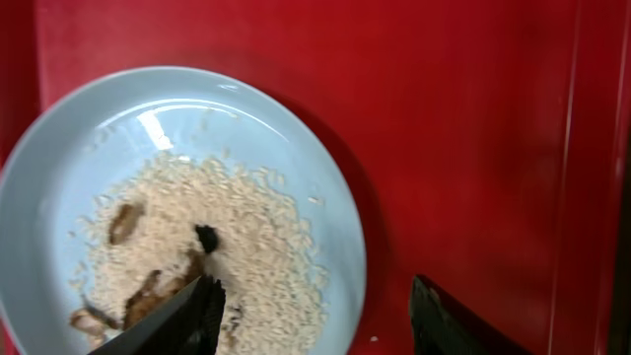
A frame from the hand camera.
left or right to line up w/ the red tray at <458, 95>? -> right
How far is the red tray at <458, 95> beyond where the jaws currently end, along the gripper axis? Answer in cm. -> 8.8
